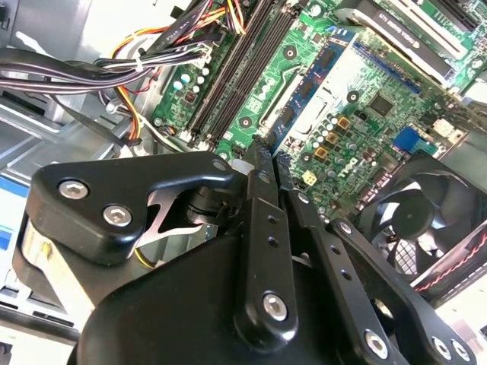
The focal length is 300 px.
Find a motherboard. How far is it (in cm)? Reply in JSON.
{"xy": [351, 87], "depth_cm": 28.3}
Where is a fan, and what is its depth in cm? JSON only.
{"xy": [423, 213], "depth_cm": 22.9}
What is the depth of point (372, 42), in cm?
21.8
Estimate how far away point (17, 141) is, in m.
0.177
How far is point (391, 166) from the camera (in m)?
0.321
